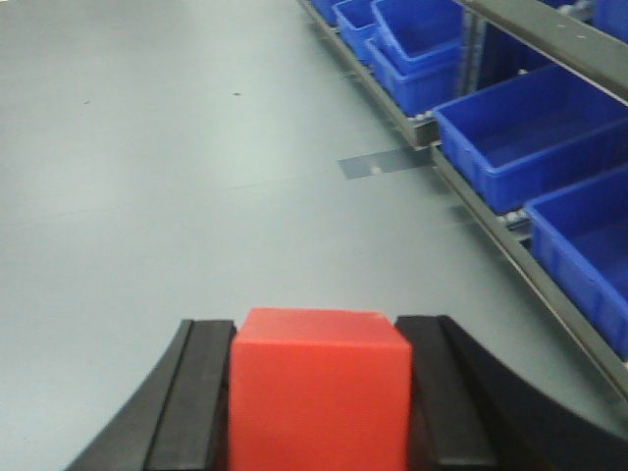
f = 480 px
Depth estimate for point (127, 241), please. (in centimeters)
161.6 cm.

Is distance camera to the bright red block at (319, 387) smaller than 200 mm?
Yes.

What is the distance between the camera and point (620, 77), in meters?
0.634 m.

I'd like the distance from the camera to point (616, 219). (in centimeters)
120.1 cm.

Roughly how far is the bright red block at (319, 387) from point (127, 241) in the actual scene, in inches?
64.6 in.

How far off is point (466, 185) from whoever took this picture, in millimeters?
1366 mm.

